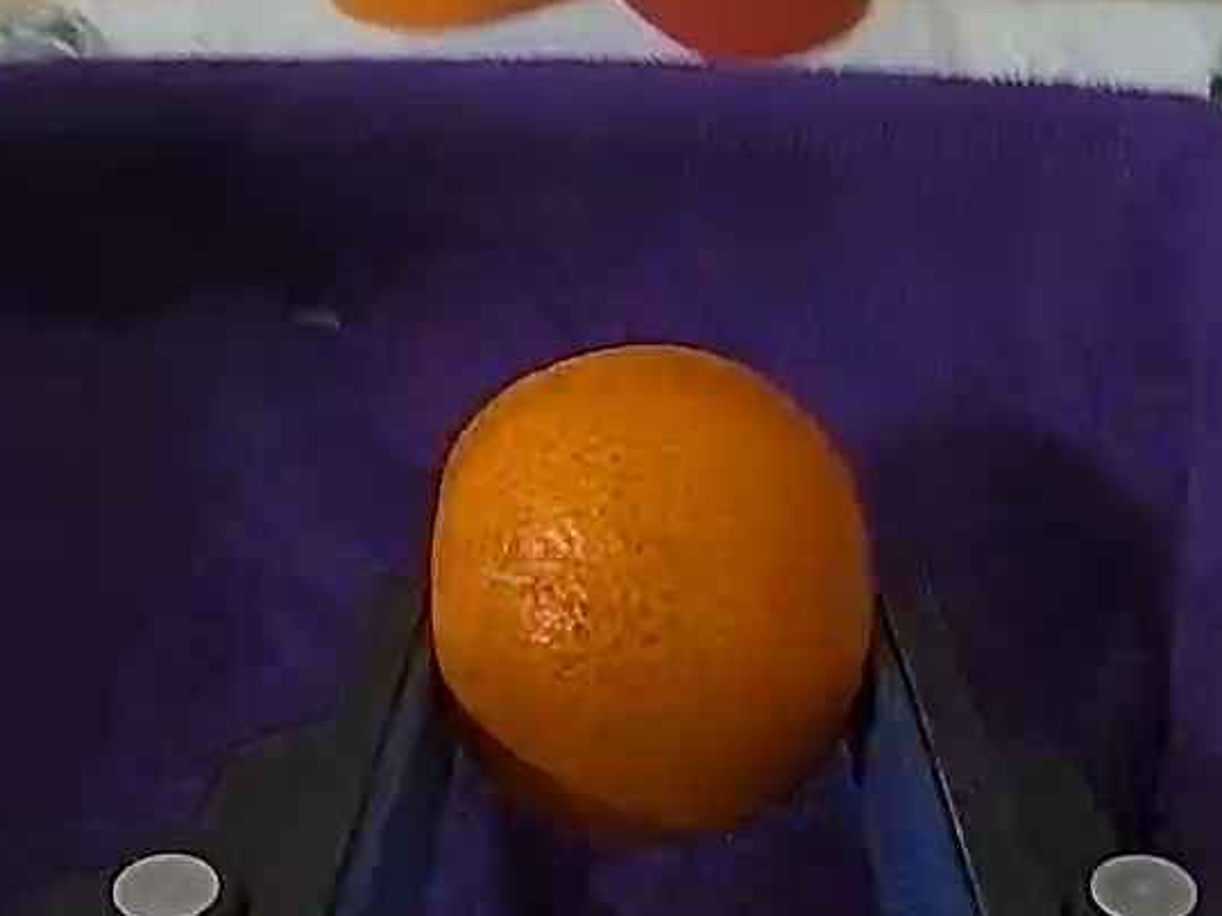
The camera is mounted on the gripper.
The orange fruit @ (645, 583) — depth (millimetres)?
~99 mm
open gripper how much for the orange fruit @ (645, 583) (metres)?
~0.03 m
